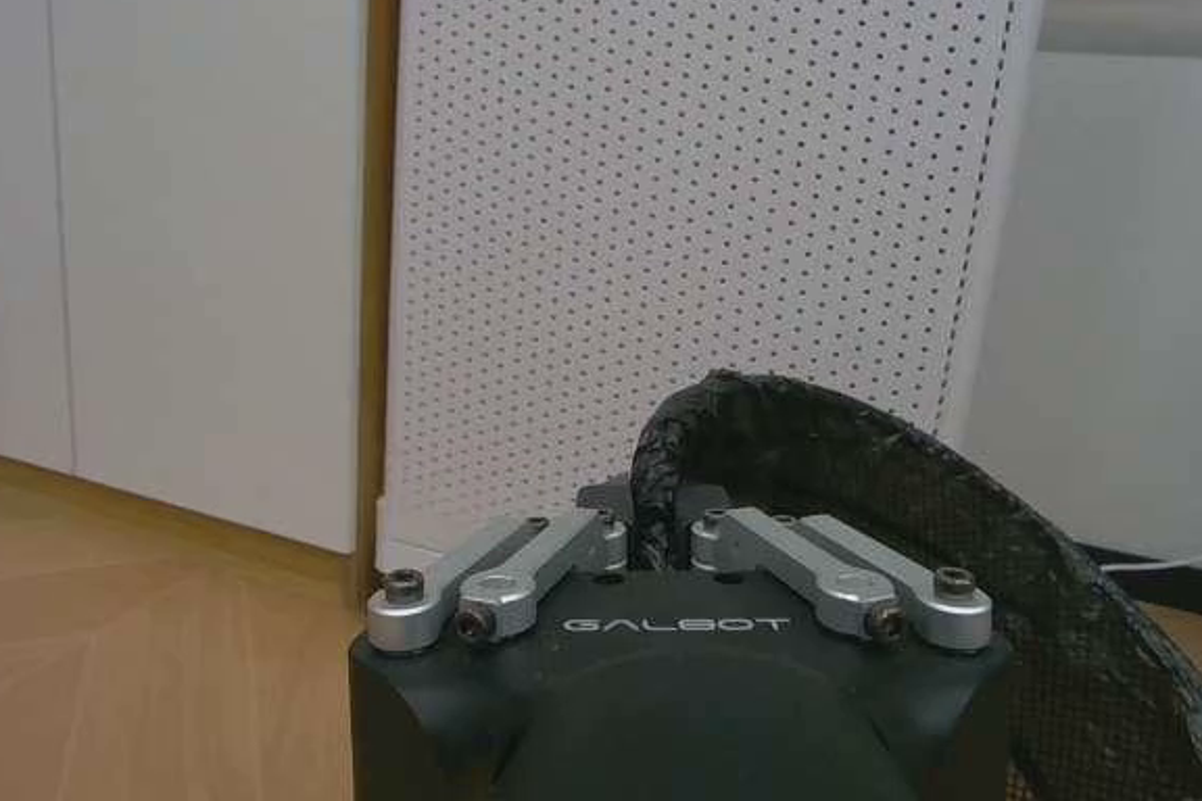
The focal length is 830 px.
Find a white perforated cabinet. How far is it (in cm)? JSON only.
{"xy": [710, 155], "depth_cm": 69.7}
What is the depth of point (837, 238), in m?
0.674
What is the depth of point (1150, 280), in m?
1.027
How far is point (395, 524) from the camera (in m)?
0.880
